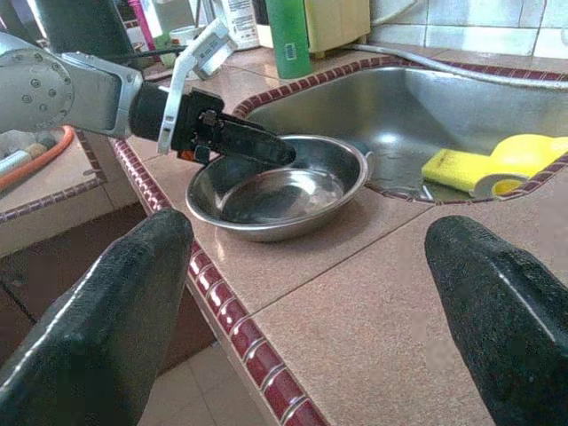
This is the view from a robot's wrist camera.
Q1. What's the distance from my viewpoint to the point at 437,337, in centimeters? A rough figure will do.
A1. 18 centimeters.

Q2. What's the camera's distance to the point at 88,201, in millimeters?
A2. 641 millimeters.

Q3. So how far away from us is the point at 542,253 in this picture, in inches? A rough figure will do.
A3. 8 inches.

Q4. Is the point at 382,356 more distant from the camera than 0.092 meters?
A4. Yes.

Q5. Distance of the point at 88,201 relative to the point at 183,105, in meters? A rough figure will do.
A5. 0.45 meters.

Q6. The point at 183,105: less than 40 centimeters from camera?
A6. Yes.

